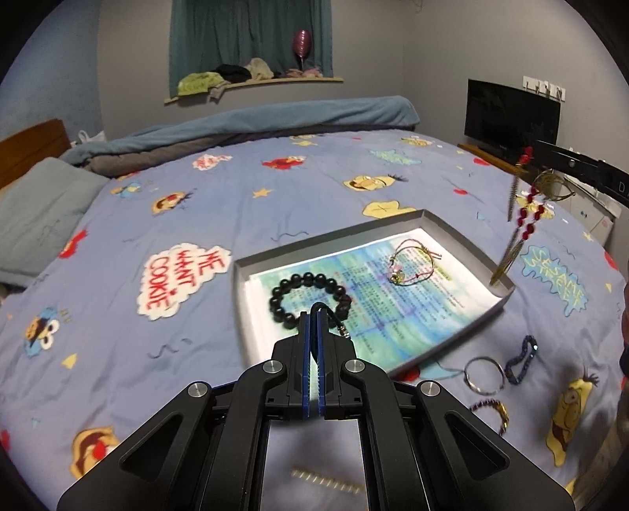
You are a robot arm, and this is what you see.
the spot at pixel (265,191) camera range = 0.51m
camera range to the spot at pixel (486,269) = 0.25m
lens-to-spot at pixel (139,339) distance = 0.22m
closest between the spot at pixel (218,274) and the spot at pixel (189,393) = the spot at pixel (189,393)
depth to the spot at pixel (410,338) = 0.22m
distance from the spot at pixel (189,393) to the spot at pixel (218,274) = 0.27m
